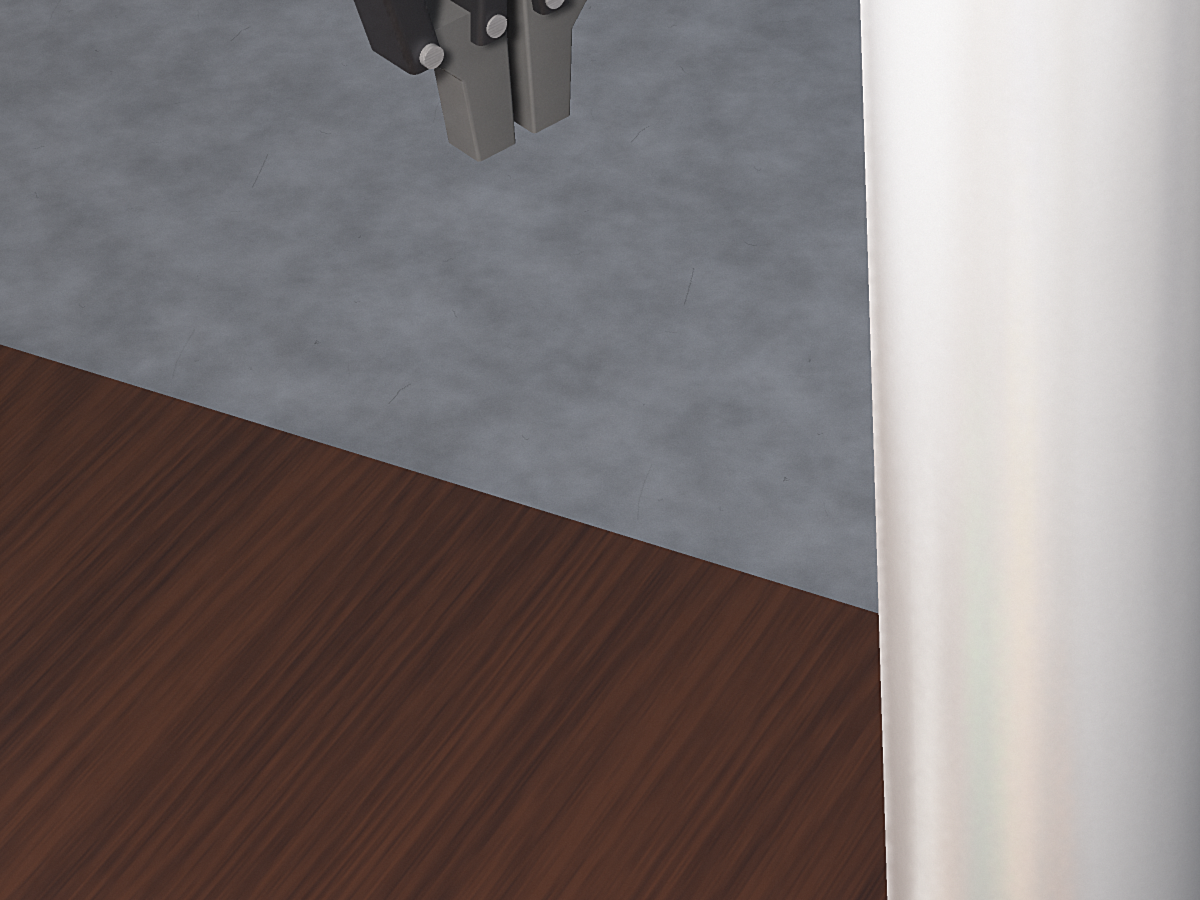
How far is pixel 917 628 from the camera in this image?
31.2 centimetres

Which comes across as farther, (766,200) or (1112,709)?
(766,200)

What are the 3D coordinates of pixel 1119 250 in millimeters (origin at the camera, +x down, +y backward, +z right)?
(-18, -282, 46)

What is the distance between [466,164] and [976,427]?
2232 millimetres

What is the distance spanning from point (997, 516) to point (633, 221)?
2150mm

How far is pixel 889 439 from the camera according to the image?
1.008 feet

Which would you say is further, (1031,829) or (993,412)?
(1031,829)

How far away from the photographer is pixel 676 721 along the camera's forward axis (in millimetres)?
882

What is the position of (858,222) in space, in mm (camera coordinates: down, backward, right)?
(-173, -2429, 196)

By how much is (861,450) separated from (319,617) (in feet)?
4.311

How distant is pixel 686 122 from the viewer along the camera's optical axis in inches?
100.34

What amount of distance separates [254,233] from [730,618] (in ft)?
5.166

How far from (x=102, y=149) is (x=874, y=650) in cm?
173.8

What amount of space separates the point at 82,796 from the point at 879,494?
585 millimetres

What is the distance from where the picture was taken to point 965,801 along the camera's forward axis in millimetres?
318

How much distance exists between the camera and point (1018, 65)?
0.901 ft

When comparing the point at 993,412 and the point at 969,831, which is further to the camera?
the point at 969,831

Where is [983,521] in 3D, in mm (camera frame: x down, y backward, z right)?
(7, -299, 36)

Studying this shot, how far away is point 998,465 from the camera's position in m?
0.295

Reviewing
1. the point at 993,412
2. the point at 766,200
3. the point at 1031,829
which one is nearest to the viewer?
the point at 993,412

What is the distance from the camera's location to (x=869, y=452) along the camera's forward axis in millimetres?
2206

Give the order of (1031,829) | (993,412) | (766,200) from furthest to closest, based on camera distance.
(766,200), (1031,829), (993,412)

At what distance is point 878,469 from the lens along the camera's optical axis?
1.024ft
